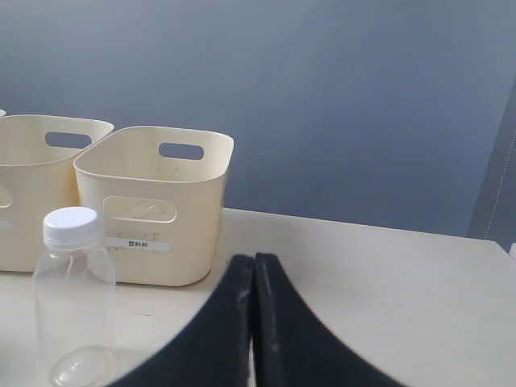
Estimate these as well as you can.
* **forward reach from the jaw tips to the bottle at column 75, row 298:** 15.3 centimeters
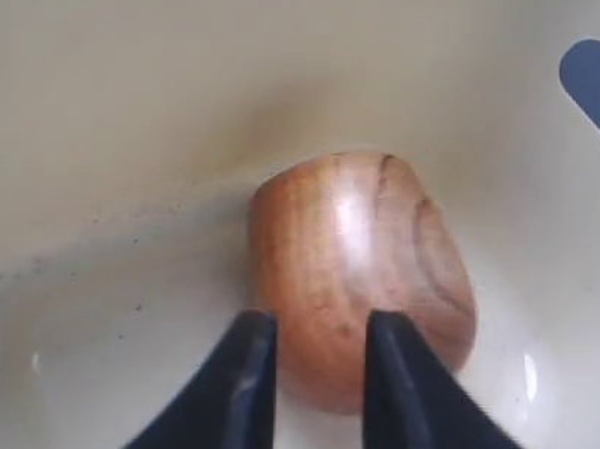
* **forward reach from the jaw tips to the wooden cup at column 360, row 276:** 12.6 centimeters
